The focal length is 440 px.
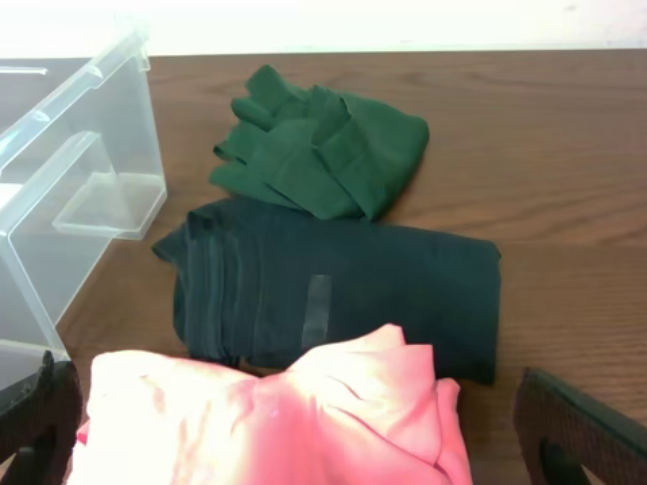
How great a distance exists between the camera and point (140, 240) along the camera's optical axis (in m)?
0.33

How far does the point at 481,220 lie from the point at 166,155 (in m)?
0.28

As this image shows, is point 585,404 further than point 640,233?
No

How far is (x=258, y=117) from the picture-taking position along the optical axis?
338 mm

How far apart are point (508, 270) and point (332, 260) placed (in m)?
0.12

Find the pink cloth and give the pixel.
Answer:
[272, 418]

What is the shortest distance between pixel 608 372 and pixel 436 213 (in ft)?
0.49

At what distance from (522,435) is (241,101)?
0.32 metres

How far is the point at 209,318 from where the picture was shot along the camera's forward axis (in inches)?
9.43

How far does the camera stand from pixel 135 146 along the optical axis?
0.33m

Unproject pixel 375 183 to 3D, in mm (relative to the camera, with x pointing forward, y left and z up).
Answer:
(305, -35, 41)

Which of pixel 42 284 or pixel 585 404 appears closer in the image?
pixel 585 404

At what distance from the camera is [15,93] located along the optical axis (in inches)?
12.58

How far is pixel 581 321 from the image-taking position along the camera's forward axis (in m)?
0.27

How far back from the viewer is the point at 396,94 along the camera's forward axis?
477 mm

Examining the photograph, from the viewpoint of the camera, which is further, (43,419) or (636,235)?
(636,235)

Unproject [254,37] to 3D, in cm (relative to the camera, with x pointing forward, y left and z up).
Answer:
(56.8, 9.2, 27.1)

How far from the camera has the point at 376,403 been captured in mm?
184
